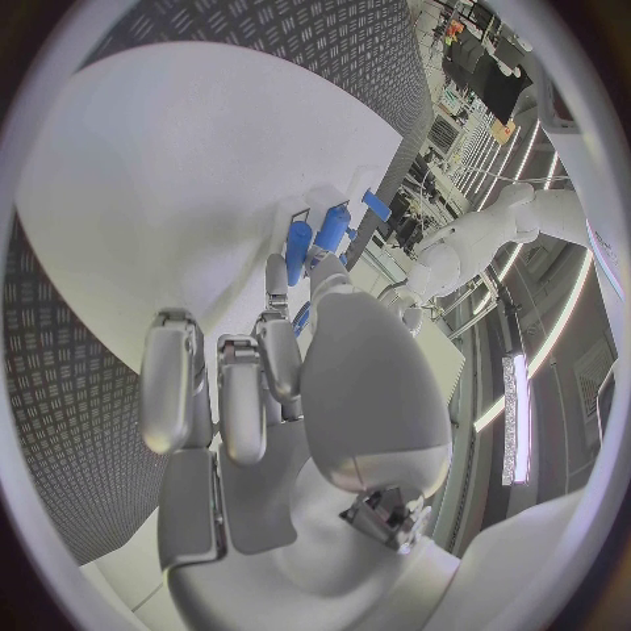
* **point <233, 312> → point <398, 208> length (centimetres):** 188
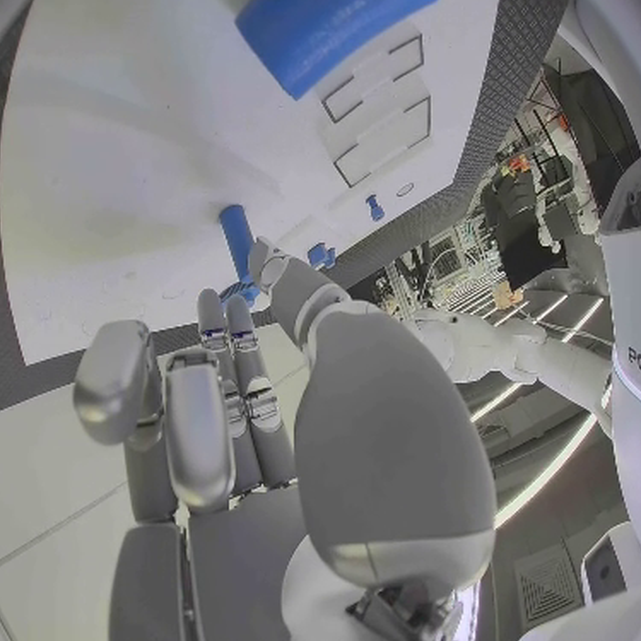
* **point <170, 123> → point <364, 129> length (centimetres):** 10
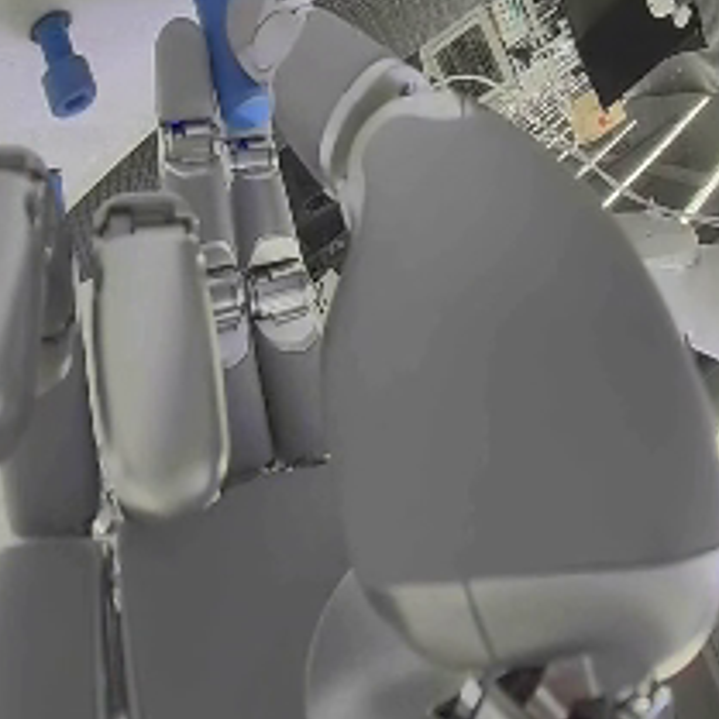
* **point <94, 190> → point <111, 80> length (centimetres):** 15
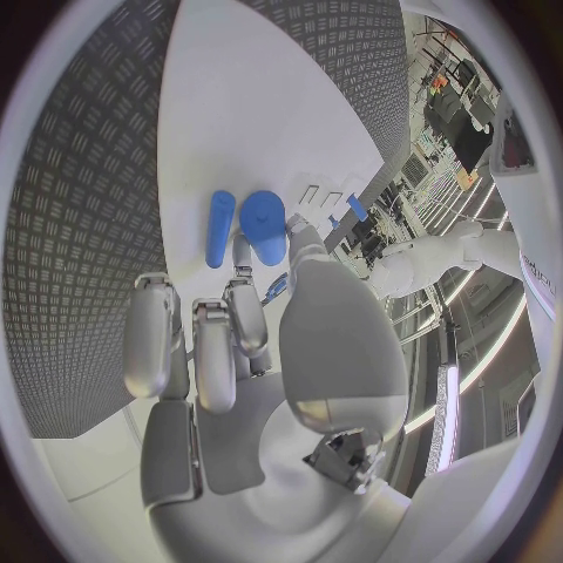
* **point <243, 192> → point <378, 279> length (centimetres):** 37
